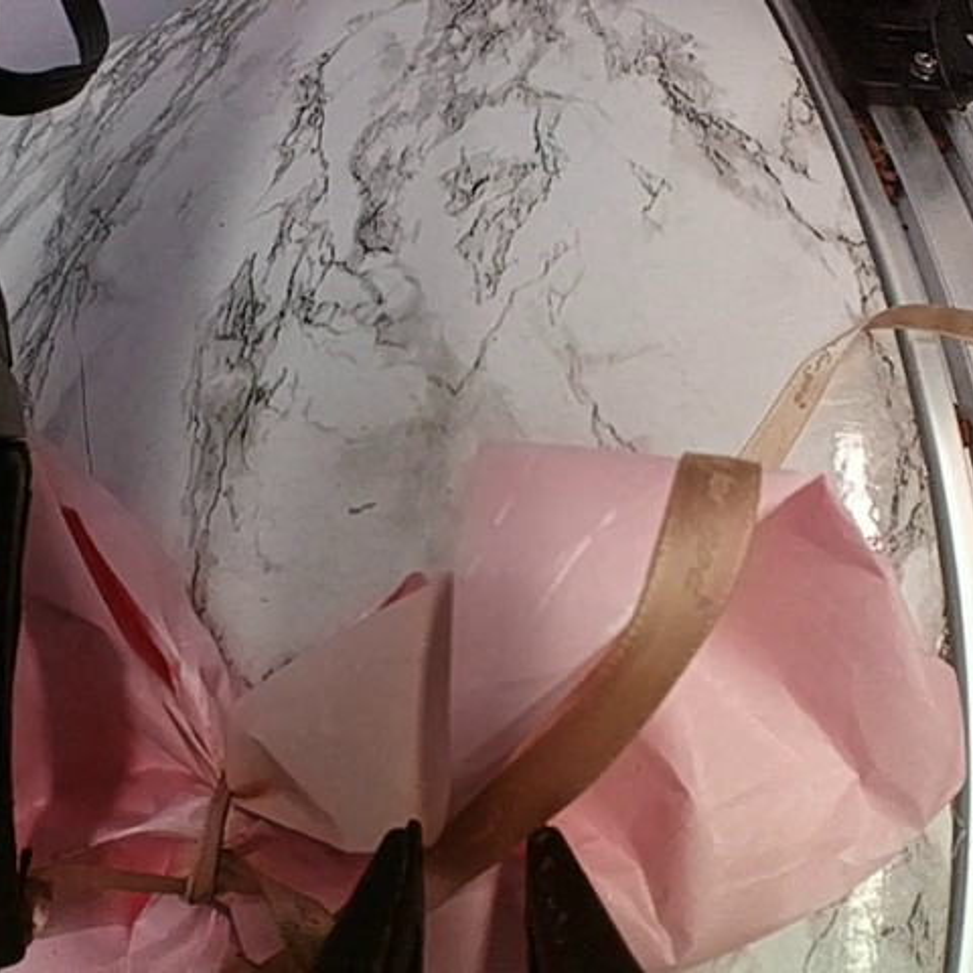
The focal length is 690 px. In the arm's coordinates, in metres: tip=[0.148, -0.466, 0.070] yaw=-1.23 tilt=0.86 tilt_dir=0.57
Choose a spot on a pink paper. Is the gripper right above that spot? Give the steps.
Pink paper: pixel (803, 751)
Where the gripper would land: (472, 856)
Error right in the picture ≈ 0.050 m
Error up in the picture ≈ 0.012 m
Picture right, in the arm's axes = (cos(yaw), sin(yaw)) = (cos(-1.23), sin(-1.23)) = (0.334, -0.942)
Picture up, in the arm's axes = (-sin(yaw), cos(yaw)) = (0.942, 0.334)
Move = error right · picture right + error up · picture up = 0.050 · (0.334, -0.942) + 0.012 · (0.942, 0.334) = (0.028, -0.043) m
Target = tip + move = (0.148, -0.466) + (0.028, -0.043) = (0.176, -0.509) m
Length of the move = √(0.028² + (-0.043)²) = 0.051 m
Lined up (within 0.02 m)? 0.051 ≥ 0.02, so no
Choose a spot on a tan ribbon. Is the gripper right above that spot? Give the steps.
Tan ribbon: pixel (712, 505)
Where the gripper would land: (472, 856)
Error right in the picture ≈ 0.037 m
Error up in the picture ≈ 0.043 m
Picture right, in the arm's axes = (cos(yaw), sin(yaw)) = (cos(-1.23), sin(-1.23)) = (0.334, -0.942)
Picture up, in the arm's axes = (-sin(yaw), cos(yaw)) = (0.942, 0.334)
Move = error right · picture right + error up · picture up = 0.037 · (0.334, -0.942) + 0.043 · (0.942, 0.334) = (0.053, -0.020) m
Target = tip + move = (0.148, -0.466) + (0.053, -0.020) = (0.201, -0.486) m
Length of the move = √(0.053² + (-0.020)²) = 0.057 m
Lined up (within 0.02 m)? 0.057 ≥ 0.02, so no
